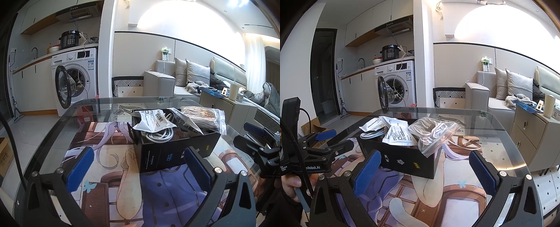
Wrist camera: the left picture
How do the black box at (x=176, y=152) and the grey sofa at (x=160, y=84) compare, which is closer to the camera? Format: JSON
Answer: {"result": "black box"}
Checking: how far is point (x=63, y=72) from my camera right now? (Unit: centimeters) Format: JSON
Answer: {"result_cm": 73.7}
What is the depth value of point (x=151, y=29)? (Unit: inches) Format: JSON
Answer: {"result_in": 54.2}
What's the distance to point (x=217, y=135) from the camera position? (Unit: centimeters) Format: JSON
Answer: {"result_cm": 17.5}
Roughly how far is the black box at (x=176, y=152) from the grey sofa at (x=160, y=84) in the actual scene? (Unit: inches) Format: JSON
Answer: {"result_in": 37.7}
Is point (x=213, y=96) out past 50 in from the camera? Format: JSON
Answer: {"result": false}
